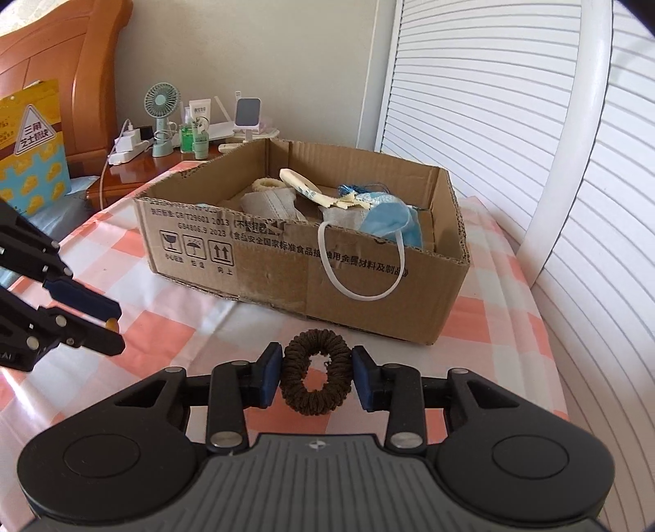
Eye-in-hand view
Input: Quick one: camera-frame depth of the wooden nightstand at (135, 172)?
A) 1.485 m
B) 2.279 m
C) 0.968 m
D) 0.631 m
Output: D) 0.631 m
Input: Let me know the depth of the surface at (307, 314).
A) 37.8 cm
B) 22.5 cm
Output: B) 22.5 cm
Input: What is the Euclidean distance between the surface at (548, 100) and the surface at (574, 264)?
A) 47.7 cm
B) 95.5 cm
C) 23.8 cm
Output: C) 23.8 cm
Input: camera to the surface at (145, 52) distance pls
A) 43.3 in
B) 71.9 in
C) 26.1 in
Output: C) 26.1 in
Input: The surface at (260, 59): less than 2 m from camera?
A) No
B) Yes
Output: B) Yes
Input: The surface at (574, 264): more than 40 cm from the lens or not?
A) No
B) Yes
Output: A) No
